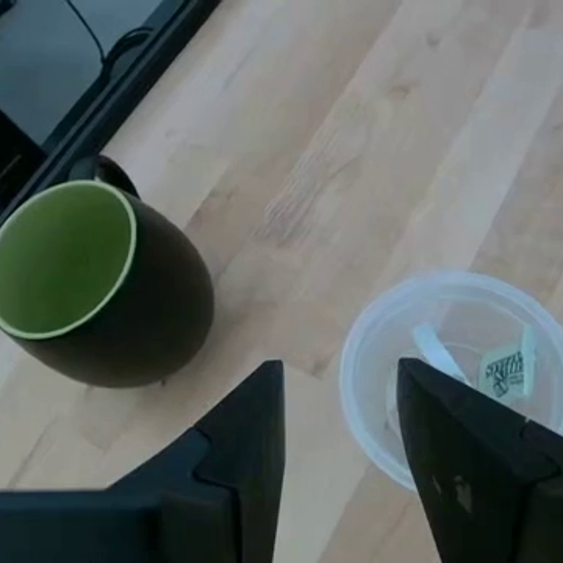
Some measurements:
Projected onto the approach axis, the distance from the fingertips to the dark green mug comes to 16.5 cm.
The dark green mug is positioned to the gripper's left.
